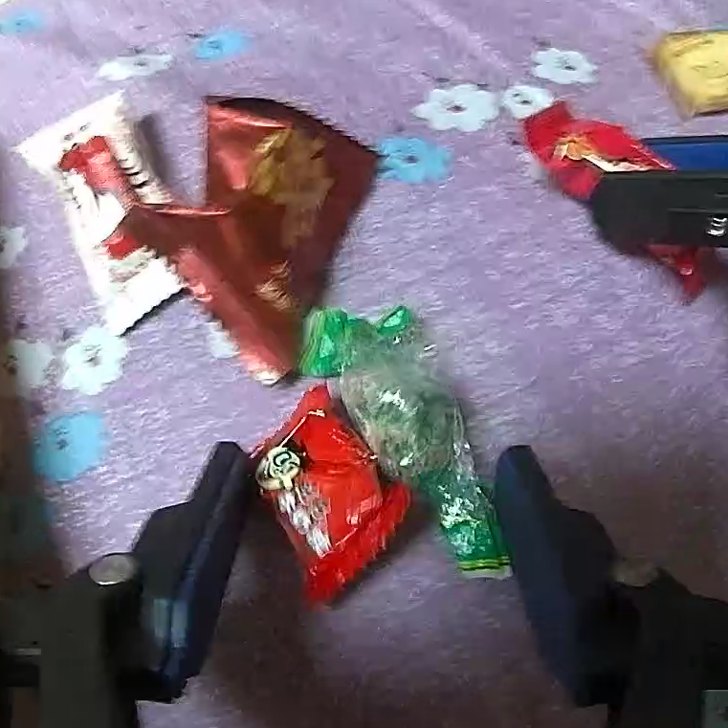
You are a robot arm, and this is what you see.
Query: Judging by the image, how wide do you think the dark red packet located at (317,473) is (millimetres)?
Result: 23 mm
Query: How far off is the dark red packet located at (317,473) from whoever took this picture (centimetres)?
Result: 11.2 cm
